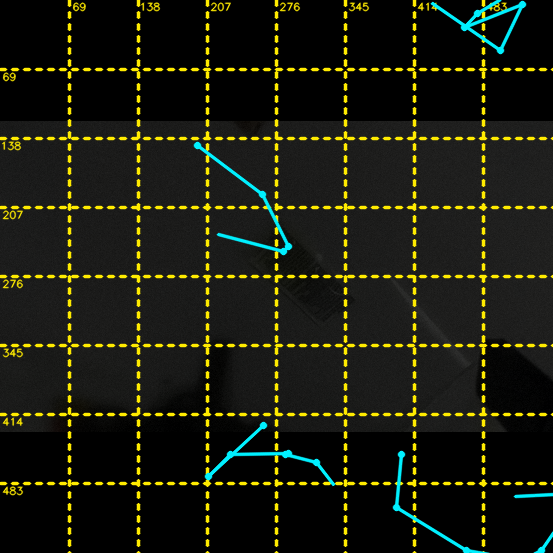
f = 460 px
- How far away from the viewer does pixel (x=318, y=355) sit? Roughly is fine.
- about 351 mm
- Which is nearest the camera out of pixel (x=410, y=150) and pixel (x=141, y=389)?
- pixel (x=410, y=150)
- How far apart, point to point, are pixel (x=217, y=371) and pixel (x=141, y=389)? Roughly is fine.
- about 248 mm
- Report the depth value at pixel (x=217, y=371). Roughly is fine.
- about 130 mm
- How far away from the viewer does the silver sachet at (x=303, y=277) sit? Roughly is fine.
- about 321 mm
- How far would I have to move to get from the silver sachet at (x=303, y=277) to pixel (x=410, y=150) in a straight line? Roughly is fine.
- about 106 mm
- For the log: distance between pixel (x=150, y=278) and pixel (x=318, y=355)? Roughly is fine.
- about 137 mm
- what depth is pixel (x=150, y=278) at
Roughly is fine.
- about 317 mm
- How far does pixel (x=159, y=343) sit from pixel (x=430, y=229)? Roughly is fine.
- about 208 mm
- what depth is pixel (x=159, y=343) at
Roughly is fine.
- about 338 mm
